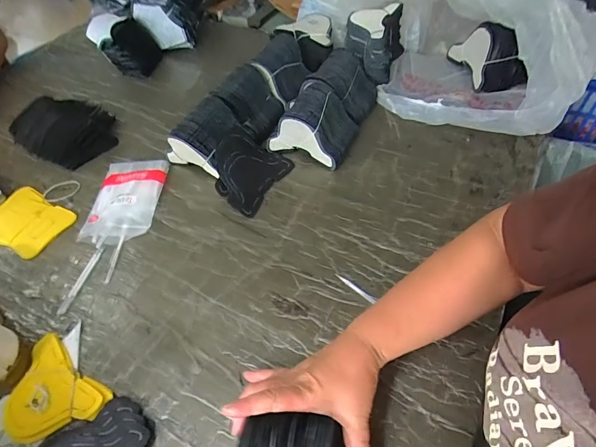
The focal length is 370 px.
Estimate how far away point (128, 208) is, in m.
0.613
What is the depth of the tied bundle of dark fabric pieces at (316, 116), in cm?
67.0
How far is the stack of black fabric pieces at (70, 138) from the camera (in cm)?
72.2
